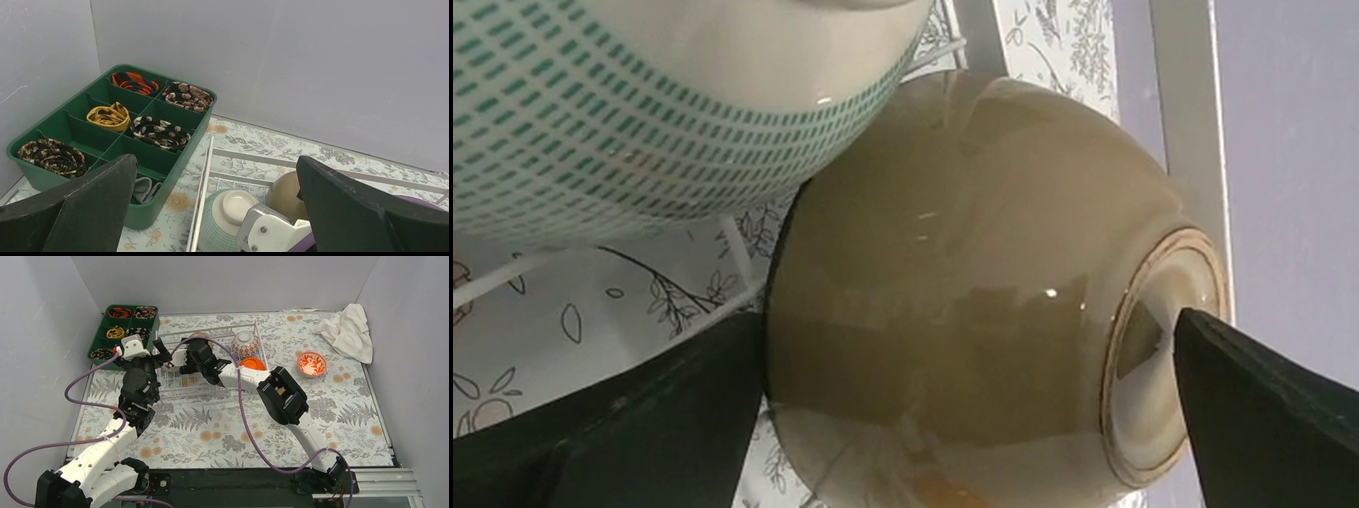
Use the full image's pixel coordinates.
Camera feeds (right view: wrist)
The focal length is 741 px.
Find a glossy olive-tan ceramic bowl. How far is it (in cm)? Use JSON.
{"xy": [938, 244], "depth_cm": 12.4}
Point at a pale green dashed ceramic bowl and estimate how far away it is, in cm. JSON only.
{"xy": [600, 19], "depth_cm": 7.4}
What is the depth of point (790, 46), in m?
0.09
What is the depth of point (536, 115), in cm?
7.8
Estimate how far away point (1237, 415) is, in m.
0.11
